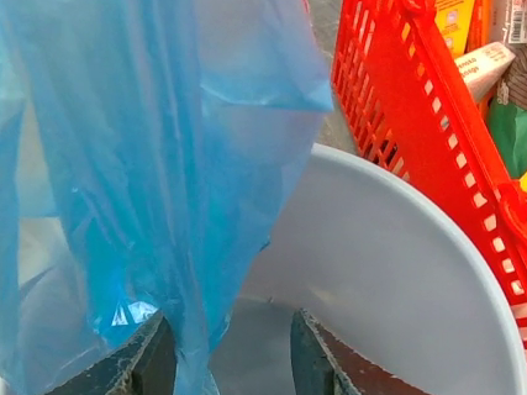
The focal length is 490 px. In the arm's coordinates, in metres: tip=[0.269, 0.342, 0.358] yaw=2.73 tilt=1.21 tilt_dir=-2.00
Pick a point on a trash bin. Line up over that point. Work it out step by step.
Trash bin: at (363, 253)
Spot straight below the gripper: (215, 391)
Offset right in the picture ≈ 0.091 m
Offset up in the picture ≈ 0.071 m
Picture right, in the arm's axes = (cos(yaw), sin(yaw)) = (cos(2.73), sin(2.73)) = (-0.916, 0.400)
Picture up, in the arm's axes = (-sin(yaw), cos(yaw)) = (-0.400, -0.916)
Move = offset right · picture right + offset up · picture up = 0.091 · (-0.916, 0.400) + 0.071 · (-0.400, -0.916) = (-0.112, -0.029) m
New position = tip + move = (0.269, 0.342) + (-0.112, -0.029) = (0.157, 0.313) m
Distance to move = √((-0.112)² + (-0.029)²) = 0.116 m
Already lined up (within 0.02 m)? 0.116 ≥ 0.02, so no
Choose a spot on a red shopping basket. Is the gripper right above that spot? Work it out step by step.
Red shopping basket: at (416, 124)
Spot straight below the gripper: (215, 391)
Offset right in the picture ≈ 0.158 m
Offset up in the picture ≈ 0.197 m
Picture right, in the arm's axes = (cos(yaw), sin(yaw)) = (cos(2.73), sin(2.73)) = (-0.916, 0.400)
Picture up, in the arm's axes = (-sin(yaw), cos(yaw)) = (-0.400, -0.916)
Move = offset right · picture right + offset up · picture up = 0.158 · (-0.916, 0.400) + 0.197 · (-0.400, -0.916) = (-0.224, -0.117) m
New position = tip + move = (0.269, 0.342) + (-0.224, -0.117) = (0.045, 0.225) m
Distance to move = √((-0.224)² + (-0.117)²) = 0.253 m
Lined up (within 0.02 m)? 0.253 ≥ 0.02, so no
